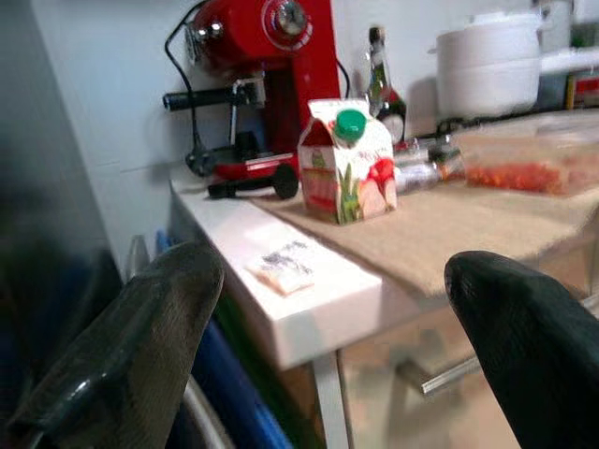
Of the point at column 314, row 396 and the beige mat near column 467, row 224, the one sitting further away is the beige mat near column 467, row 224.
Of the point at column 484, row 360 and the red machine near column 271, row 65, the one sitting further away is the red machine near column 271, row 65.
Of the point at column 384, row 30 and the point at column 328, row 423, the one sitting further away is the point at column 384, row 30.
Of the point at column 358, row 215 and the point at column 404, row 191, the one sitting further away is the point at column 404, row 191.
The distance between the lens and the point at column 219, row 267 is 101 mm.
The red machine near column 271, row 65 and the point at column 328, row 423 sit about 488 mm from each other.
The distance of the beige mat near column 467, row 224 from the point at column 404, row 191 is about 107 mm.
